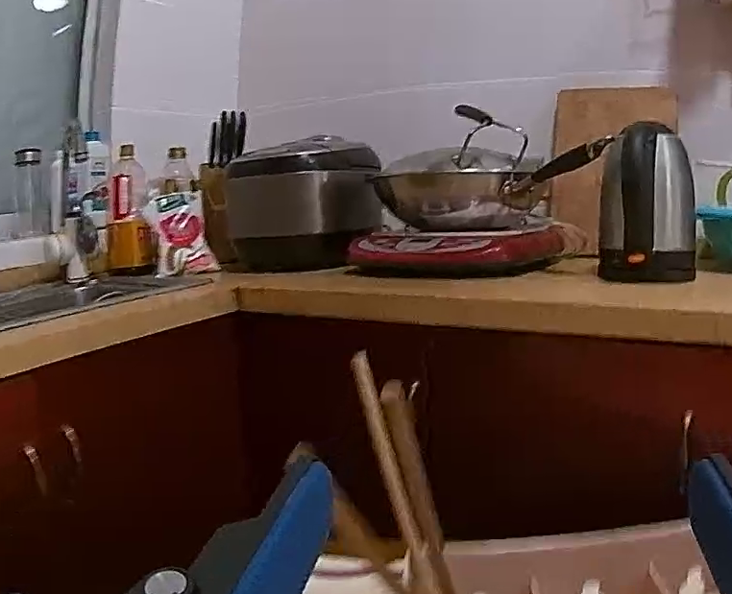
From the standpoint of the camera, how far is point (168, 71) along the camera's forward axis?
4.733ft

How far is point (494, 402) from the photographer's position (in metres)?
0.73

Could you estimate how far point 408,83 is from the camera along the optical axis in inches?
53.28

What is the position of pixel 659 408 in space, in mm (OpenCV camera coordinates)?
(331, 129, 609)

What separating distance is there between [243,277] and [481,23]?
2.523 feet

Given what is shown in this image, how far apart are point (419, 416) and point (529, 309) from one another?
0.750 ft

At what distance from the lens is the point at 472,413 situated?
749mm

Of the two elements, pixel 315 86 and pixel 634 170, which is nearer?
pixel 634 170

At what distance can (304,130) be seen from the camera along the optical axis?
5.042 feet

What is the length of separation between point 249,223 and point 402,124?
1.669ft

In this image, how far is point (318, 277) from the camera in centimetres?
96.5

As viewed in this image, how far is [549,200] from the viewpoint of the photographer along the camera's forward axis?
1.13 meters

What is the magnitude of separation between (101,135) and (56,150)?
0.430 feet

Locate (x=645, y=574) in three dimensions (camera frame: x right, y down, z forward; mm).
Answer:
(136, 144, 254)

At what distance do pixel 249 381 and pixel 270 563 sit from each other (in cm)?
90.2

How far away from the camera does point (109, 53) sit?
1.31 m

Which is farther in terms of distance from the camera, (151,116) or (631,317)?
(151,116)

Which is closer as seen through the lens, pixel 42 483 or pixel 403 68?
pixel 42 483

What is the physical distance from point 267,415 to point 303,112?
35.03 inches

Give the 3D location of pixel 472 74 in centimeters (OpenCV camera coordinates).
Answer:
(22.1, -50.6, 126.2)

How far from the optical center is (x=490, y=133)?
35.14 inches

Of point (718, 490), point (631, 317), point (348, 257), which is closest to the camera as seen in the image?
point (718, 490)

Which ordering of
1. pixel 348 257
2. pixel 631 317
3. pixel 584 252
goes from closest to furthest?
pixel 631 317, pixel 348 257, pixel 584 252
